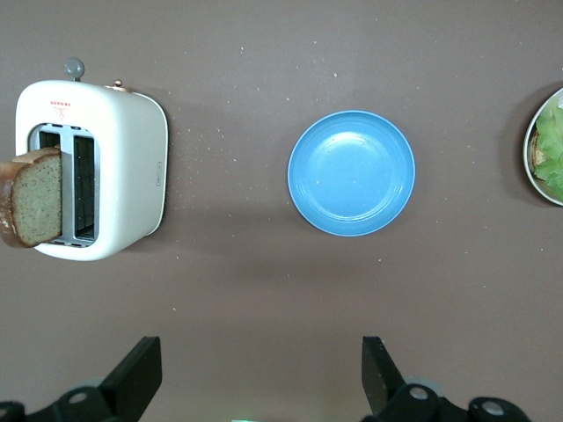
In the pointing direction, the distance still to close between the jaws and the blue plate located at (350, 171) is 396 millimeters.
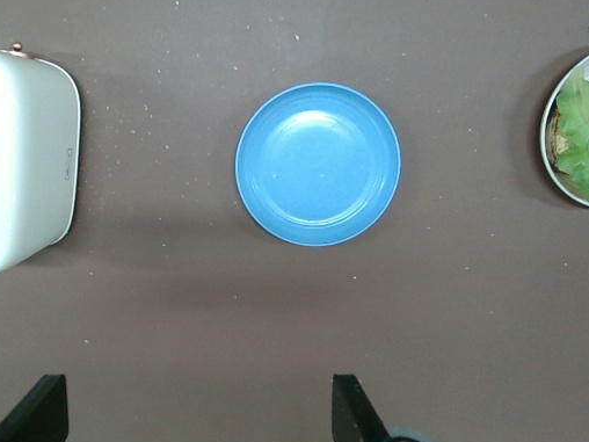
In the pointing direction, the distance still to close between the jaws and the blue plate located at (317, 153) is 403 millimeters.
